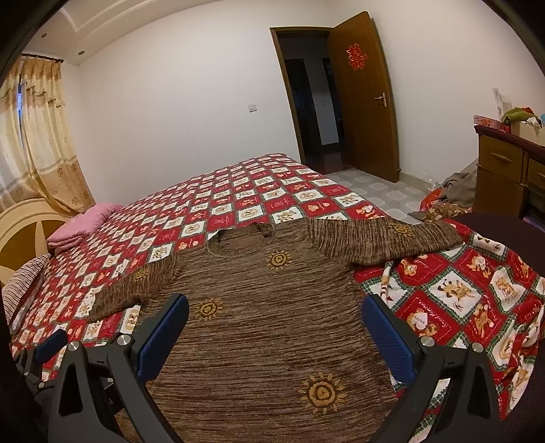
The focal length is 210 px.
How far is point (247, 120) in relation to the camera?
2.01 m

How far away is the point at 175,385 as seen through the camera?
20.6 centimetres

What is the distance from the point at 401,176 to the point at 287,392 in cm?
235.9

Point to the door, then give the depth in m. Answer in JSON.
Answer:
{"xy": [364, 99], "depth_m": 1.844}

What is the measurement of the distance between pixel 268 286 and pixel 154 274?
11.75 inches

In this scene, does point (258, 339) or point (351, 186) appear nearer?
point (258, 339)

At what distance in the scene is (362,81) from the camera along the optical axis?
1.71m

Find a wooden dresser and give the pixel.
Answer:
(503, 170)

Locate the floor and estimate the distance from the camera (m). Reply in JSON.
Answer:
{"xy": [379, 191], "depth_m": 1.893}

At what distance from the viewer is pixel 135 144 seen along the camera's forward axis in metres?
1.70

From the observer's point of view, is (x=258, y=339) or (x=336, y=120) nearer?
(x=258, y=339)

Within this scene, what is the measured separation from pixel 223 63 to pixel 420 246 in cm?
239.7

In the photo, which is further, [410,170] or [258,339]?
[410,170]

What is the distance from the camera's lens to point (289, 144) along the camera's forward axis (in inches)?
89.04

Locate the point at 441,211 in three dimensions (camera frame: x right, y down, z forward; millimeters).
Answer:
(1090, -148, 1045)

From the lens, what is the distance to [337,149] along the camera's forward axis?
3.73 m

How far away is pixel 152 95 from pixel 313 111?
2.91m

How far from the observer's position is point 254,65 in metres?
1.73

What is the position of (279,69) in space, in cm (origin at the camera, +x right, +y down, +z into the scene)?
(5.4, -185.5, 181.8)

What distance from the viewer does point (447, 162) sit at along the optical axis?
1260mm
